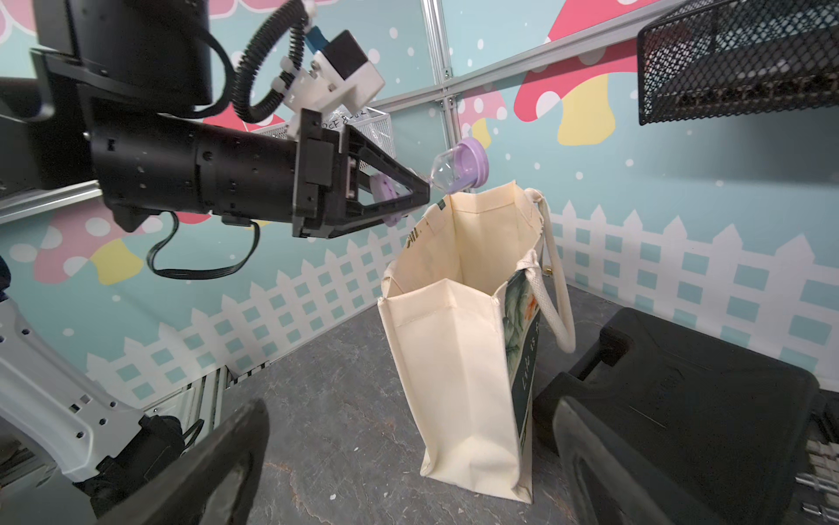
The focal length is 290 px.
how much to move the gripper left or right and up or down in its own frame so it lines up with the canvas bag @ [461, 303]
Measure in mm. It's 43mm right and 70mm down.
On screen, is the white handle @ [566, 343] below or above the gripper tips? In the image, the white handle @ [566, 343] is above the gripper tips.
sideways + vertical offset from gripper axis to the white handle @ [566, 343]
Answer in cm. Go 16.4cm right and 13.4cm down.
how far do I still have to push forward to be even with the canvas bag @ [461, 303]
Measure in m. Close to 0.161m.
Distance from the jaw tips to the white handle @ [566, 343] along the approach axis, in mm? 183mm from the fingertips.
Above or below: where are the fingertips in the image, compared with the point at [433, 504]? The fingertips appear above the point at [433, 504] in the image.
